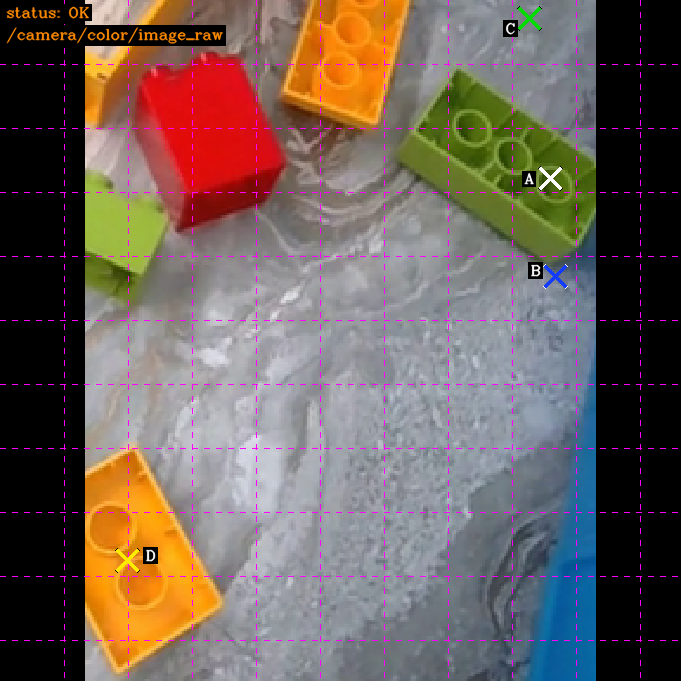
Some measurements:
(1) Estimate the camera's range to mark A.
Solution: 31.3cm.
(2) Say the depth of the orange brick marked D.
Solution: 24.7cm.
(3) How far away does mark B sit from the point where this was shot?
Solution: 32.4cm.
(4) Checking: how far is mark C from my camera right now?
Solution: 34.7cm.
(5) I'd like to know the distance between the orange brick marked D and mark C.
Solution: 23.8cm.
